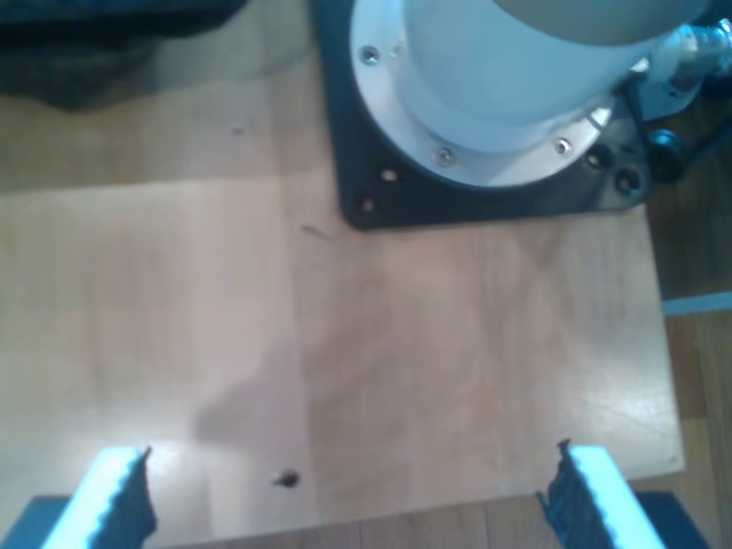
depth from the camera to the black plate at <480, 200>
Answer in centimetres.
About 30.8 centimetres.
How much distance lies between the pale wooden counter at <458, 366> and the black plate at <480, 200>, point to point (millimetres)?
About 75 millimetres.
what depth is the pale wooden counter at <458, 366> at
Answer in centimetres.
About 31.4 centimetres.
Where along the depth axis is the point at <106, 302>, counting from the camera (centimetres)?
About 29.5 centimetres.
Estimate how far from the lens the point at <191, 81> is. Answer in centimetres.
About 30.8 centimetres.
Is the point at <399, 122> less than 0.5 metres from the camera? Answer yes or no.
Yes.
